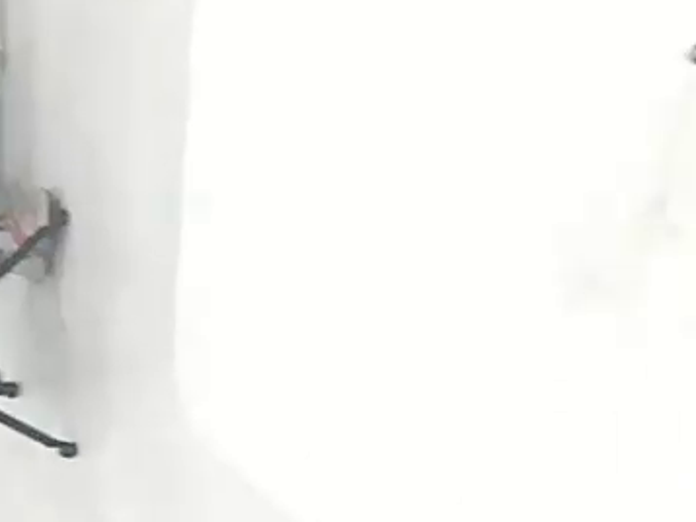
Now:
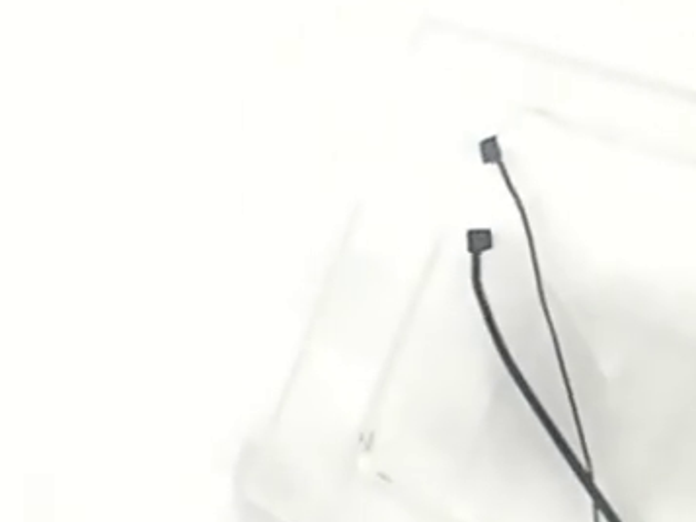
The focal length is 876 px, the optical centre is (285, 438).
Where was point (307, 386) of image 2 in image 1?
[606, 167]
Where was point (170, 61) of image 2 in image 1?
out of view
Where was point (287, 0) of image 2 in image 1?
out of view
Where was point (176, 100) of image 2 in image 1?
out of view
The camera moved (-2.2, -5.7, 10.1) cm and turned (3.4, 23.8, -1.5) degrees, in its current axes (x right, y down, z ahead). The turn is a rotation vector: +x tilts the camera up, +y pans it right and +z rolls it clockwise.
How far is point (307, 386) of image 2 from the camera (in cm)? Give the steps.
In image 1: (606, 167)
Lens distortion: small
Without the rotation = (606, 167) rotated by (-3.4, -23.8, 1.5) degrees = (232, 241)
Shift in y = 241 - 386 = -145 px
Pixels from centre = 241 - 438 = -197 px
Depth = (focal length * move down - pixels from centre * move ahead) / shift = (876 * (-5.7) - (-197) * 10.1) / (-145) = (-4993.2 - (-1989.7)) / (-145) = -3003.5 / (-145) = 20.7 cm
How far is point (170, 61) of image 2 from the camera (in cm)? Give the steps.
In image 1: out of view, so can't triangulate
Depth: about 21.7 cm
